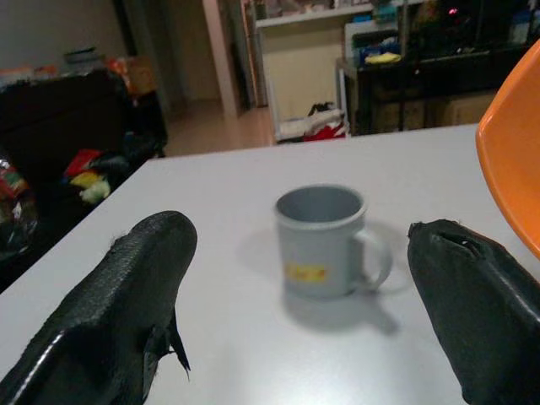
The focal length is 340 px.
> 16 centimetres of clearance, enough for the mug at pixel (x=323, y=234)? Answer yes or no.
Yes.
